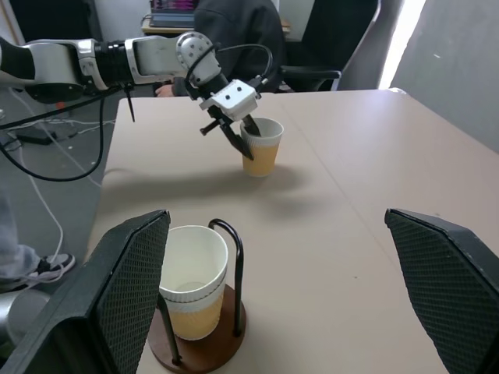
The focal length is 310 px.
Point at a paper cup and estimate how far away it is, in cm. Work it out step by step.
Pixel: (264, 150)
Opposite edges: (261, 118), (261, 176)
Size in pixels = 176 - 118 = 58 px
True size ≈ 9.9 cm
Depth = focal length · true size / size in pixels = 310 · 9.9 / 58 = 52.9 cm
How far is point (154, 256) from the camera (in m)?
0.09
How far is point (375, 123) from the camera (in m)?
0.72
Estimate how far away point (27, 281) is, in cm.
110.4
